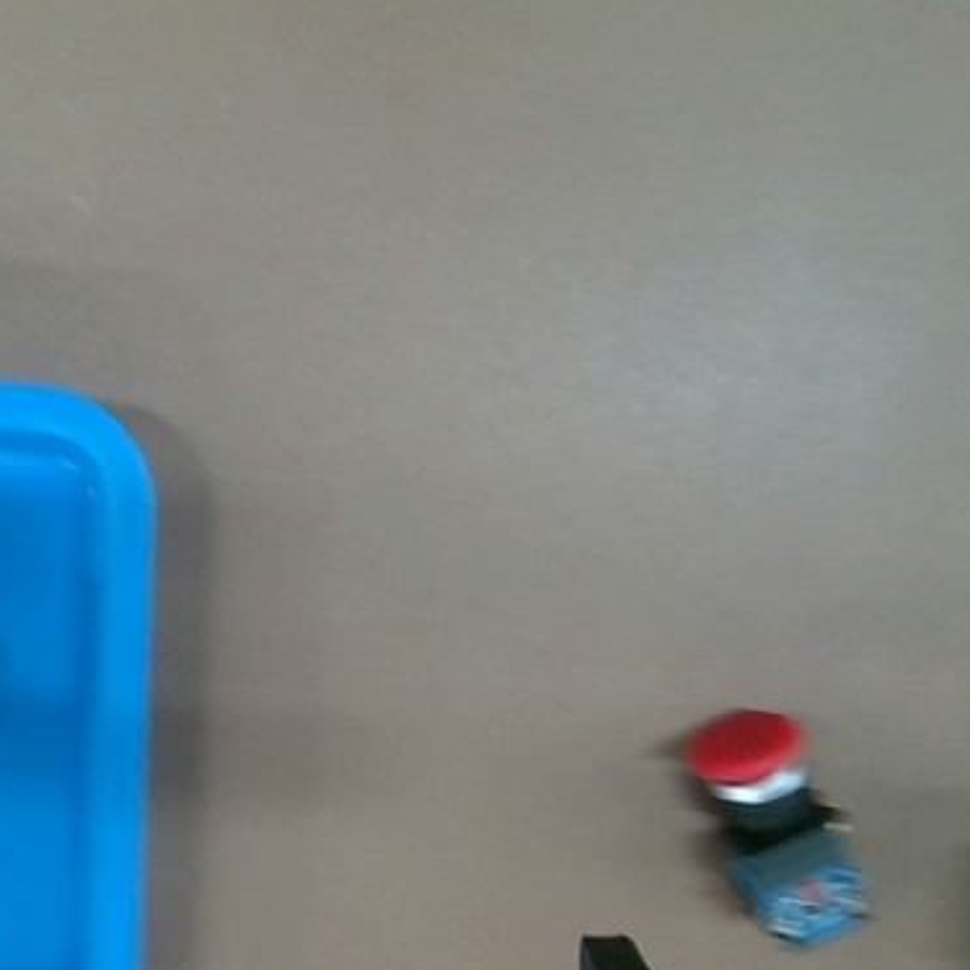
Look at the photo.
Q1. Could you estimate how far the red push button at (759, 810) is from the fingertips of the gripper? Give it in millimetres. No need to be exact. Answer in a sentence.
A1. Measured from the fingertips, the red push button at (759, 810) is 227 mm away.

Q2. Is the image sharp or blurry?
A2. Somewhat blurry

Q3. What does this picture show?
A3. It shows a mostly empty grayish-brown surface with the edge of a bright blue container on the left and a red-topped push button with a blue patterned part at the lower right.

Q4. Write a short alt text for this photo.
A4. A red push button and part of a blue plastic container on a plain grayish-brown surface.

